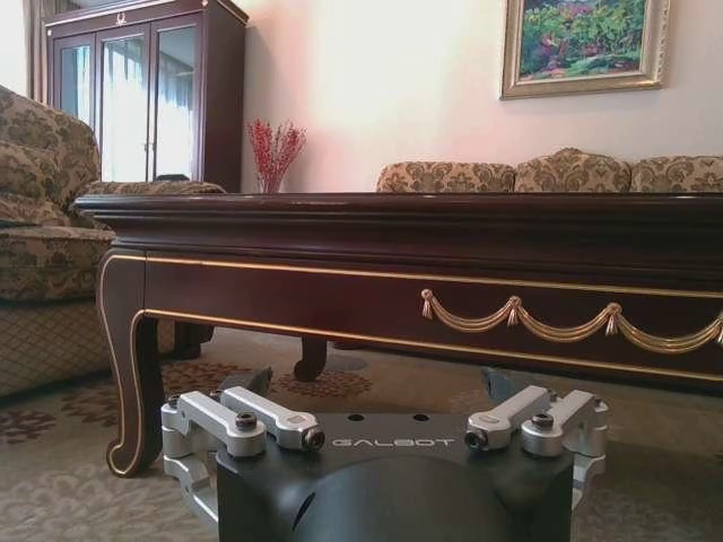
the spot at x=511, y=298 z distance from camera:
0.54 m.
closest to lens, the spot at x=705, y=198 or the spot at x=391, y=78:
The spot at x=705, y=198.
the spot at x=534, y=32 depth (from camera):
2.45 m.
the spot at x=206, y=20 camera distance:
2.78 m.
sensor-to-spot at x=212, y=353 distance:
1.71 m.
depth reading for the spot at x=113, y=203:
0.74 m.
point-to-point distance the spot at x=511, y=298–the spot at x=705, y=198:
0.22 m.
